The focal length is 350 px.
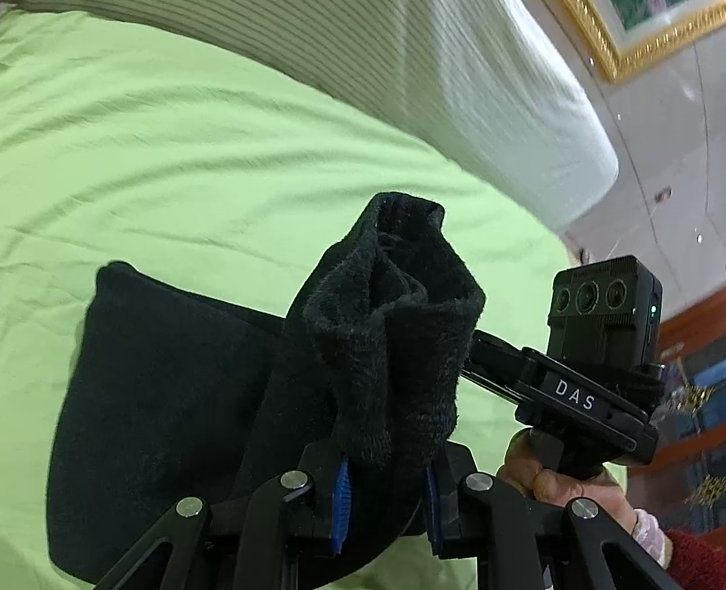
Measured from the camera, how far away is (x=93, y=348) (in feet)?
0.502

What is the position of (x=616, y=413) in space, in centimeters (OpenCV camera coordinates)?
(10.7, 4.9, 11.3)

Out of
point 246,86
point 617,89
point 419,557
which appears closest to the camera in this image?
point 419,557

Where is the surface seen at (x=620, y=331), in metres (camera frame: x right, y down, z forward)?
(0.140, 0.017, 0.151)

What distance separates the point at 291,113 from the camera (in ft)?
1.237

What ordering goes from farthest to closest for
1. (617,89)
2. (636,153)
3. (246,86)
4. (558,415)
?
(636,153) → (617,89) → (246,86) → (558,415)

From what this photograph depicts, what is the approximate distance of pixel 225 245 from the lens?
0.951 ft

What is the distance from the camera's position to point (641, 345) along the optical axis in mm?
140

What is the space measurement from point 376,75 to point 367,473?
534 mm

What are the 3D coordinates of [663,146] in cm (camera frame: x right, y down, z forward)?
(120.5, -65.7, 93.1)

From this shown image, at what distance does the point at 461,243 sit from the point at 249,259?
32.5cm

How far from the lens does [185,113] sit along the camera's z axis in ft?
0.938

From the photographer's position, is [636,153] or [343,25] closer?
[343,25]

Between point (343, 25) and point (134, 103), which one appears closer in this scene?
point (134, 103)

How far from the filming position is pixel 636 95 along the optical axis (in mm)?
743

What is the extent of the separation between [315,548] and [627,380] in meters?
0.168

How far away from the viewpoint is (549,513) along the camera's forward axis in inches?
2.44

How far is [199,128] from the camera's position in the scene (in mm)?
294

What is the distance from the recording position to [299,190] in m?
0.369

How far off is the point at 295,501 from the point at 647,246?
7.143ft

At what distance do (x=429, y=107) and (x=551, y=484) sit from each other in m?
0.569

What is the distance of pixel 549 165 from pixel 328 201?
61.9 centimetres
